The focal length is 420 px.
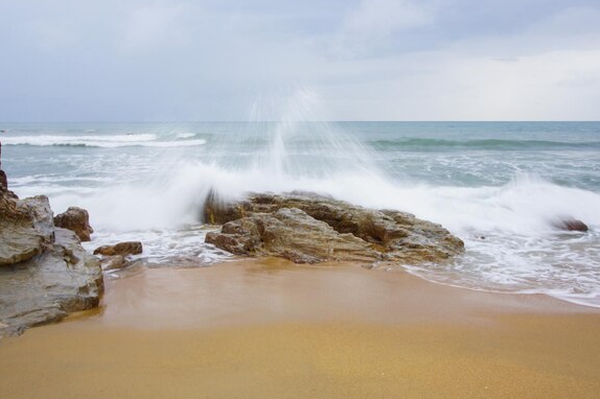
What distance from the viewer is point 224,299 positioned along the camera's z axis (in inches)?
157

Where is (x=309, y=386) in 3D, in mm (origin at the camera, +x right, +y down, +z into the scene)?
(57, 1082, 2455)

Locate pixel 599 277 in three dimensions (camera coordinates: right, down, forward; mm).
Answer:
(3521, 916, 5060)

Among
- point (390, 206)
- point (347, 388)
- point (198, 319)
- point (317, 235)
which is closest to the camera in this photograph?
point (347, 388)

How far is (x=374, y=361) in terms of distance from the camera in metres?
2.78

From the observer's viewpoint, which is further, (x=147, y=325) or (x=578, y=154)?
(x=578, y=154)

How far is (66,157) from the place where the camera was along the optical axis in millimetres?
21162

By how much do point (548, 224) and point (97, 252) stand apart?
768 centimetres

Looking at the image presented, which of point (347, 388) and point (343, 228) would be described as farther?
point (343, 228)

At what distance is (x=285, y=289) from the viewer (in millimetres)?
4316

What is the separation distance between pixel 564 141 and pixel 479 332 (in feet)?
108

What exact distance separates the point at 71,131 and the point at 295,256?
5442 centimetres

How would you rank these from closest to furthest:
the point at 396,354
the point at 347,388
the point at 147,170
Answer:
the point at 347,388
the point at 396,354
the point at 147,170

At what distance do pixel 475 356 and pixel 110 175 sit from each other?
1289 cm

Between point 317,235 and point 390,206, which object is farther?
point 390,206

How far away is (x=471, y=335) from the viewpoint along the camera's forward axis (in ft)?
10.6

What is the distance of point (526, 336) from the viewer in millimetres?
3246

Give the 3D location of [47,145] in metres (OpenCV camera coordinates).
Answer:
(-17.68, -3.77, 29.41)

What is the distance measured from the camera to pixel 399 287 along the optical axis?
4.48 metres

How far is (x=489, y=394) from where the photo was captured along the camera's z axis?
7.94ft

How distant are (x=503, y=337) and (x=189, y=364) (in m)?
2.28

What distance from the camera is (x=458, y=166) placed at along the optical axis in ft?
57.9

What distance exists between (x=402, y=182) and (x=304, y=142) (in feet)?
21.7
